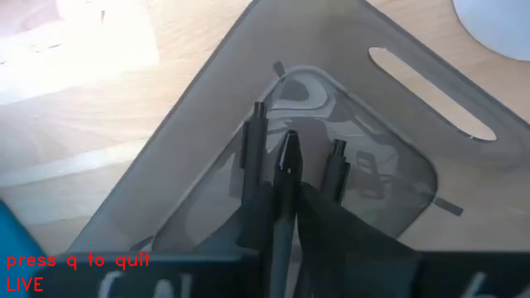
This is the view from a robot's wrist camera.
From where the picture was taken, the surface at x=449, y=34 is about 15 cm away.
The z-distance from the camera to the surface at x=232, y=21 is 17 cm.
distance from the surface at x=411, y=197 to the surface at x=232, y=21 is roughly 16 cm
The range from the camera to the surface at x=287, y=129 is 17 cm.
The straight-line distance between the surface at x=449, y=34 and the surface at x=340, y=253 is 16 cm.
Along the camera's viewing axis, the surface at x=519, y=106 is 15 cm out.
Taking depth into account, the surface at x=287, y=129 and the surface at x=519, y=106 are 13 cm apart.
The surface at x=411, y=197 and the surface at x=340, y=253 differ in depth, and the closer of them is the surface at x=340, y=253.
